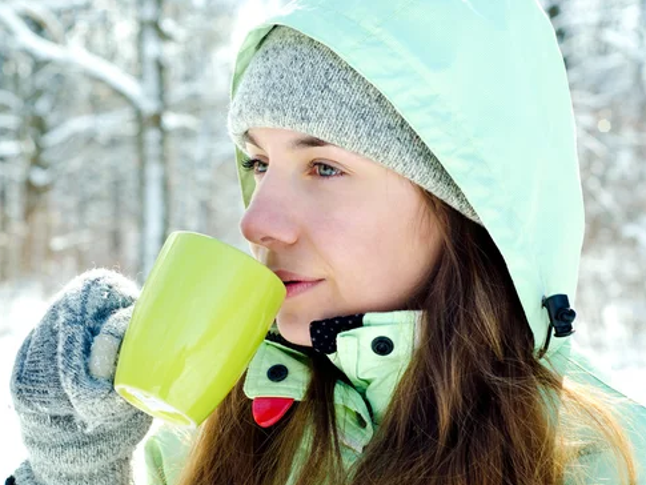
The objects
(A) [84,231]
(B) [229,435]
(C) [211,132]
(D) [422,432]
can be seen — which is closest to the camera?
(D) [422,432]

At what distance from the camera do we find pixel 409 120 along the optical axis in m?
1.31

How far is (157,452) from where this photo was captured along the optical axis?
66.9 inches

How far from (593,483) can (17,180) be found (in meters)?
19.6

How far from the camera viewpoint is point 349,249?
1.34m

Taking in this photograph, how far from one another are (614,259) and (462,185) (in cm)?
967

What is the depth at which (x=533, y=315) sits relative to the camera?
4.51 ft

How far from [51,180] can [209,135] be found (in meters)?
3.48

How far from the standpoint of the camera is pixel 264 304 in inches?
51.2

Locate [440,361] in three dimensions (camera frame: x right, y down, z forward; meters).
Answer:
(0.20, 0.20, 1.36)

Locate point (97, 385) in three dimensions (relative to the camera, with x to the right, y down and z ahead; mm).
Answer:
(-374, 238, 1335)

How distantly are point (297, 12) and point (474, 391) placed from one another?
28.5 inches

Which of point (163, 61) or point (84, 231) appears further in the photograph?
point (84, 231)

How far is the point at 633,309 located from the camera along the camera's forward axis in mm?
7701

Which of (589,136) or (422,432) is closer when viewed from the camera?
(422,432)

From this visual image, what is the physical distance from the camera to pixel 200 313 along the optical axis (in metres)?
1.28

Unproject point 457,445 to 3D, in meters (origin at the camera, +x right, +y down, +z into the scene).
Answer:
(0.22, 0.33, 1.31)

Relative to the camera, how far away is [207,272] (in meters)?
1.29

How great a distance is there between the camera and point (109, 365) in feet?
4.46

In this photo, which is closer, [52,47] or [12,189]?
[52,47]

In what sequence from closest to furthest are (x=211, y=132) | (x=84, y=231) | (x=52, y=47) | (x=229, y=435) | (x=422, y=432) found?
(x=422, y=432) → (x=229, y=435) → (x=52, y=47) → (x=211, y=132) → (x=84, y=231)

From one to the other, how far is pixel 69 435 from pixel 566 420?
2.84 ft

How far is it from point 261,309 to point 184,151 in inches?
674
